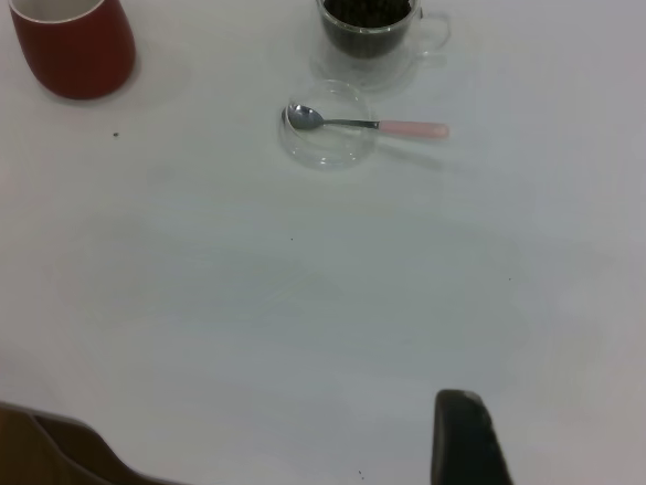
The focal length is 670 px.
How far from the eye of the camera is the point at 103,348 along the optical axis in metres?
0.492

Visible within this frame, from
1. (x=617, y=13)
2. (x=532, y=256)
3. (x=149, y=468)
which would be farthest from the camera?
(x=617, y=13)

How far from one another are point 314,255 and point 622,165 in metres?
0.278

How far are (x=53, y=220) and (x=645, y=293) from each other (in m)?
0.470

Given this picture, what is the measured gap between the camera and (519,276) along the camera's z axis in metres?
0.527

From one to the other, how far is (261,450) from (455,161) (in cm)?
29.2

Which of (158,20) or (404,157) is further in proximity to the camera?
(158,20)

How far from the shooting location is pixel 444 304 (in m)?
0.514

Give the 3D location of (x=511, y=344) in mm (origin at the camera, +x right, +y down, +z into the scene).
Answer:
(139, 75, 498)

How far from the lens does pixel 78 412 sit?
1.537 ft

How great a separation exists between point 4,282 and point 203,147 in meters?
0.193

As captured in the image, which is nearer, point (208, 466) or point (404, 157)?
point (208, 466)

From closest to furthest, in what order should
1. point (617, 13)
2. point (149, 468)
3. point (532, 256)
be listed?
point (149, 468) < point (532, 256) < point (617, 13)

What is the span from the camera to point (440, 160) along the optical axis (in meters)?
0.584

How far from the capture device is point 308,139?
59.2 centimetres

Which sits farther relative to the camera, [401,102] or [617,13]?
[617,13]

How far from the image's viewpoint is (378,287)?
20.48 inches

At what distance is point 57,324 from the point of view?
50.1cm

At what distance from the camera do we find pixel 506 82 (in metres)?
0.630

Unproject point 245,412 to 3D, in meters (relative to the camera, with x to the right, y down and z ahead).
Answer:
(-0.054, 0.119, 0.470)

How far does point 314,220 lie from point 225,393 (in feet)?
0.521

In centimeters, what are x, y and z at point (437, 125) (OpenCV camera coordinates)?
(10.2, -10.4, 60.1)

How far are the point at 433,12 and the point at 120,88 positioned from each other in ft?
1.023
